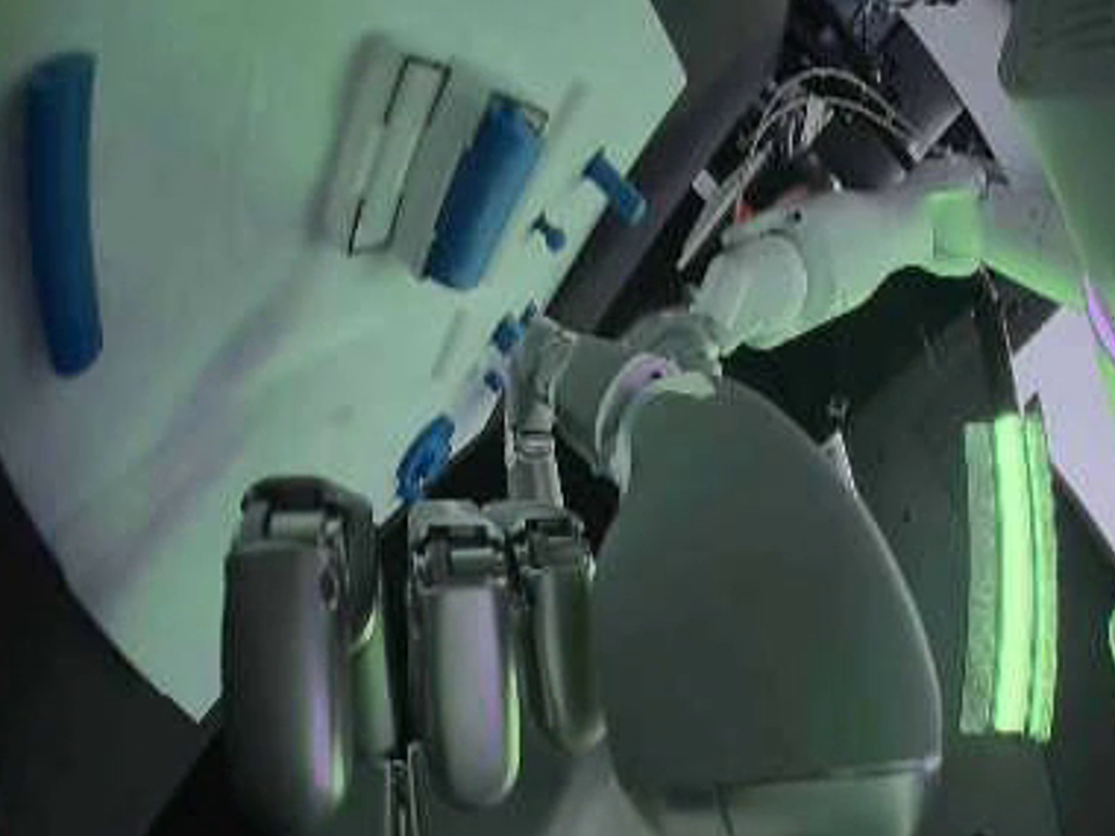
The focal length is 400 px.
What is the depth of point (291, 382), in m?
0.130
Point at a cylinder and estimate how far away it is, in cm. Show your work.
Pixel: (485, 192)
Endpoints: (444, 286), (524, 106)
Span in pixels = √((524 - 444)² + (286 - 106)²) = 197 px
Actual span ≈ 6.3 cm
Distance from the camera = focal length × actual span / span in pixels = 400 × 6.3 / 197 = 12.8 cm
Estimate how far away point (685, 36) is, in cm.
21.1
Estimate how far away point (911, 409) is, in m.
2.456
